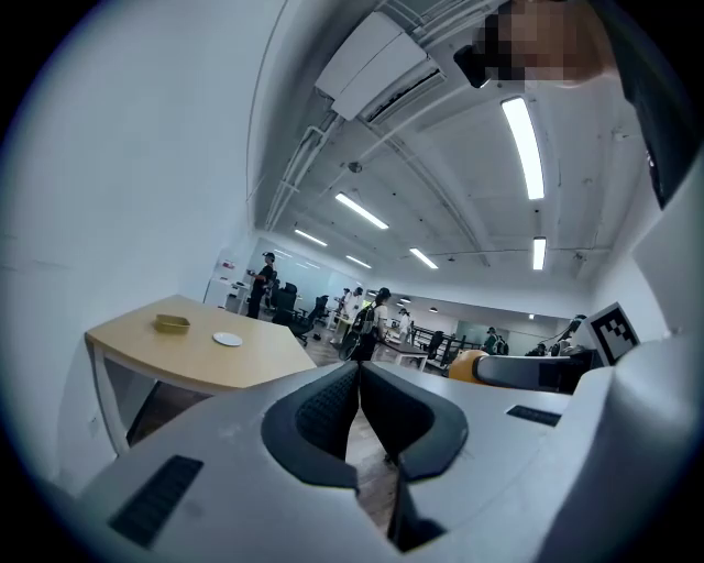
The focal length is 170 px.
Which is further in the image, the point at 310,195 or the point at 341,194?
the point at 310,195

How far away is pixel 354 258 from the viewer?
5.36 meters

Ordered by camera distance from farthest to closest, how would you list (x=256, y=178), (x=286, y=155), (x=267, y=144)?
(x=286, y=155), (x=256, y=178), (x=267, y=144)

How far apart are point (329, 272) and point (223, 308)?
3548 mm

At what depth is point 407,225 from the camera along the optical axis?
3949 mm

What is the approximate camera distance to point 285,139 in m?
2.04

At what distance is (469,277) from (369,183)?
3915mm

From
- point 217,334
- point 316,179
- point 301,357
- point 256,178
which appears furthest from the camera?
point 316,179

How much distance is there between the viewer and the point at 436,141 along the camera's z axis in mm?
1571

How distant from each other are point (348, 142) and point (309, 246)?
3350 mm

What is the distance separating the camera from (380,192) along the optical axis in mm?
3130

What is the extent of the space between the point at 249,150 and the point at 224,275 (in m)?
1.62

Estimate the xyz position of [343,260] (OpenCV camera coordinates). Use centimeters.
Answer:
(-34.7, -70.4, 541.6)

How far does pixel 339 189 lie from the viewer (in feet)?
11.21

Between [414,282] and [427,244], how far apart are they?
133.3 centimetres

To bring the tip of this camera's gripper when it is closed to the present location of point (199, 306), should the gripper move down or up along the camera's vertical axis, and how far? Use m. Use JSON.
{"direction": "down", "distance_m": 0.128}

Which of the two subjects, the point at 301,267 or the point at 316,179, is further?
the point at 301,267

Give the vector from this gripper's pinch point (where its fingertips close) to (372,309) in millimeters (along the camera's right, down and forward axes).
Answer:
(234, 326, 2092)

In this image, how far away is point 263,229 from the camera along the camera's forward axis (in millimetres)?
4497

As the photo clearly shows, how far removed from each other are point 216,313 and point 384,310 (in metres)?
1.88

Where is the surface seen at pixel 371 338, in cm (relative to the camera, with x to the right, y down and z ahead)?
(22.6, 75.8, 214.0)

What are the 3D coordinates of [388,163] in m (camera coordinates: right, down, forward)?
(0.559, -1.918, 2.333)

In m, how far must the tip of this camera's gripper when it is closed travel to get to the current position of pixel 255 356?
0.80

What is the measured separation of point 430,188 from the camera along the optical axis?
2.34 m

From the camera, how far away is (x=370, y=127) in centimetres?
163.7

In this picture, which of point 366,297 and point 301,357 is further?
point 366,297

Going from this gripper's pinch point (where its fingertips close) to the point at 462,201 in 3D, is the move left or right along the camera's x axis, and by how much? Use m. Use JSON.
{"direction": "right", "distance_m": 1.824}
